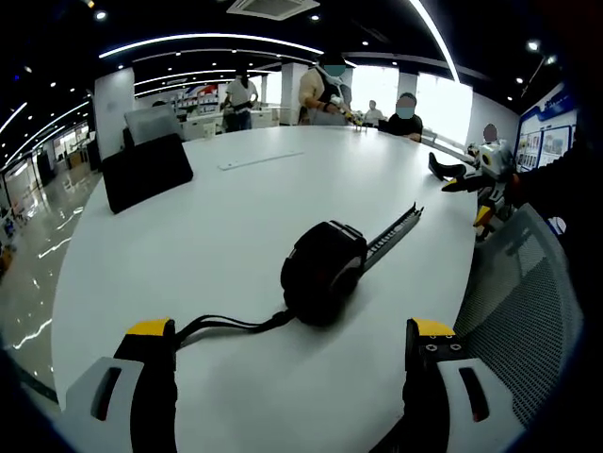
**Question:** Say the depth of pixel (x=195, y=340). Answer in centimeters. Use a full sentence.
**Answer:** Pixel (x=195, y=340) appears at a camera distance of 15.5 centimeters.

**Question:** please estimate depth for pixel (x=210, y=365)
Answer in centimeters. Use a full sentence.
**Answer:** From the lens, pixel (x=210, y=365) is about 13.8 centimeters away.

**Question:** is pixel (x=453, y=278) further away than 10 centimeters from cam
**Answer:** yes

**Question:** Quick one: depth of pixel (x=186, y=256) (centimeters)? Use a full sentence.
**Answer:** Along the camera's viewing axis, pixel (x=186, y=256) is 24.5 centimeters out.

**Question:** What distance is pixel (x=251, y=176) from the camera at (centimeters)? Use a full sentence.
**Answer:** In this image, the depth of pixel (x=251, y=176) is roughly 47.4 centimeters.

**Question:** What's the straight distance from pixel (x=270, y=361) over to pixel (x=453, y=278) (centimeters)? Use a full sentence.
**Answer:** The actual distance between pixel (x=270, y=361) and pixel (x=453, y=278) is close to 28.2 centimeters.

